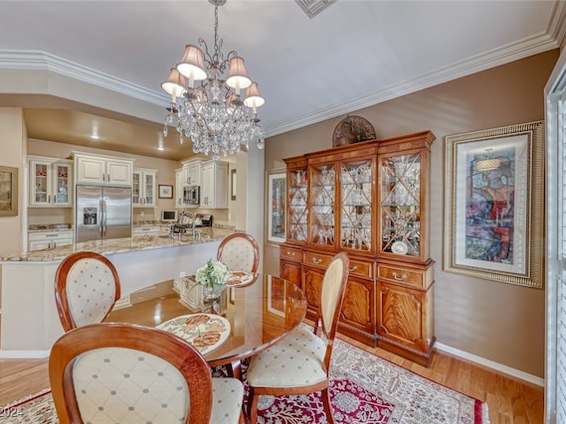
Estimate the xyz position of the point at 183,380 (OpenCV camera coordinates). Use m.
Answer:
(-0.30, 0.52, 0.76)

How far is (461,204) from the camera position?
2.23m

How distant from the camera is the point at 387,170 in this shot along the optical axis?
2.51 metres

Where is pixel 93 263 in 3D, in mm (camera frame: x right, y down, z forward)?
(-1350, 368, 1759)

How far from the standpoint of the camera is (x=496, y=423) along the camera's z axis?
160 cm

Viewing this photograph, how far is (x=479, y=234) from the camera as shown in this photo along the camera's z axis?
2152 millimetres

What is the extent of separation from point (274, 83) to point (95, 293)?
2.46 meters

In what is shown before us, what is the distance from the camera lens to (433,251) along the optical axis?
240cm

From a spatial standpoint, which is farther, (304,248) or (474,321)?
(304,248)

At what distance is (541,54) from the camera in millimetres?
1871

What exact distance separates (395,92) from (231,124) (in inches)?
71.7

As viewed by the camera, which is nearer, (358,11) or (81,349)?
(81,349)

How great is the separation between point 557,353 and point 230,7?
9.79 ft

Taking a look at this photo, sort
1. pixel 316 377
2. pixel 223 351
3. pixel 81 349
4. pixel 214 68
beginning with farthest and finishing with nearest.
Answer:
pixel 214 68
pixel 316 377
pixel 223 351
pixel 81 349

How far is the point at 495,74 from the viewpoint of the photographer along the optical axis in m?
2.07

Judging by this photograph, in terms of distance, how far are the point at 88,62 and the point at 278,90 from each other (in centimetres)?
180

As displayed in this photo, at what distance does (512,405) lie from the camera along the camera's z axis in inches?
68.2

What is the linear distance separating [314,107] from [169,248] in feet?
8.95

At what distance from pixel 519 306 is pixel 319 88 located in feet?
8.93

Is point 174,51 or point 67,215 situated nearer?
point 174,51

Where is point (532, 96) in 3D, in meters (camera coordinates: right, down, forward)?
(1.98, -0.91, 1.91)

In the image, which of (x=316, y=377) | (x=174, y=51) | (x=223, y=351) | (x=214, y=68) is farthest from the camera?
(x=174, y=51)

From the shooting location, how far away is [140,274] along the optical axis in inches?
121
